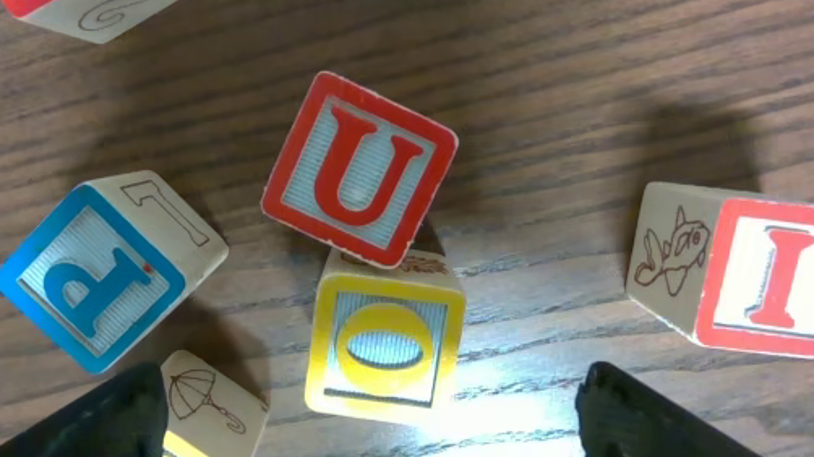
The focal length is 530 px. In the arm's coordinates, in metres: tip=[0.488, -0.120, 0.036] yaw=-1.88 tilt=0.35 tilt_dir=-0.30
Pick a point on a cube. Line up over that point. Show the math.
Cube: pixel (365, 158)
Where the gripper would land: (362, 367)
Error right in the picture ≈ 0.000 m
Error up in the picture ≈ 0.042 m
Picture right, in the arm's axes = (cos(yaw), sin(yaw)) = (cos(-1.88), sin(-1.88)) = (-0.304, -0.953)
Picture up, in the arm's axes = (-sin(yaw), cos(yaw)) = (0.953, -0.304)
Move = error right × picture right + error up × picture up = 0.000 × (-0.304, -0.953) + 0.042 × (0.953, -0.304) = (0.040, -0.013) m
New position = tip + move = (0.488, -0.120) + (0.040, -0.013) = (0.528, -0.133) m
Distance to move = √(0.040² + (-0.013)²) = 0.042 m
Lined up before the move (within 0.02 m)? 0.042 ≥ 0.02, so no
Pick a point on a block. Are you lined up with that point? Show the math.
Block: pixel (746, 261)
Where the gripper would land: (362, 367)
Error right in the picture ≈ 0.074 m
Error up in the picture ≈ 0.022 m
Picture right, in the arm's axes = (cos(yaw), sin(yaw)) = (cos(-1.88), sin(-1.88)) = (-0.304, -0.953)
Picture up, in the arm's axes = (-sin(yaw), cos(yaw)) = (0.953, -0.304)
Move = error right × picture right + error up × picture up = 0.074 × (-0.304, -0.953) + 0.022 × (0.953, -0.304) = (-0.002, -0.077) m
New position = tip + move = (0.488, -0.120) + (-0.002, -0.077) = (0.486, -0.197) m
Distance to move = √((-0.002)² + (-0.077)²) = 0.077 m
Lined up (within 0.02 m)? 0.077 ≥ 0.02, so no
